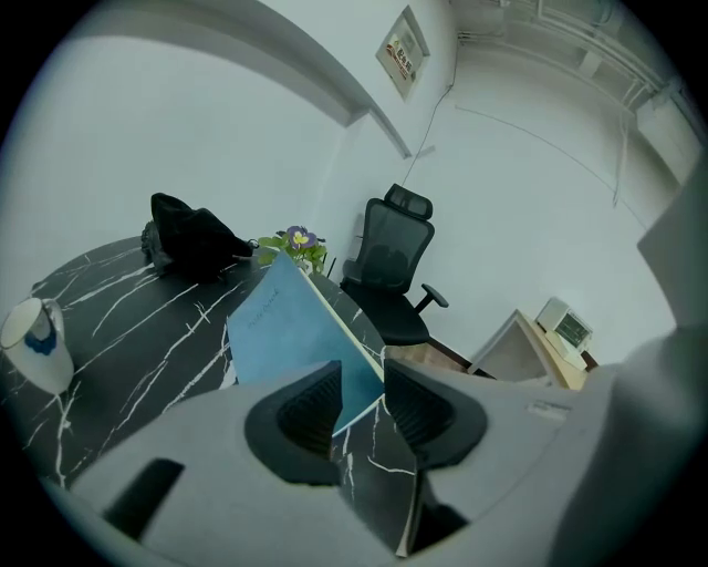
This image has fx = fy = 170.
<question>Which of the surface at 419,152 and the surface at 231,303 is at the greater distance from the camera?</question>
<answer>surface at 419,152</answer>
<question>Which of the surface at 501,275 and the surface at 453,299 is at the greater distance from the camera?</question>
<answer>surface at 453,299</answer>
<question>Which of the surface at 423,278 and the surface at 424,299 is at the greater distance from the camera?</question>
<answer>surface at 423,278</answer>
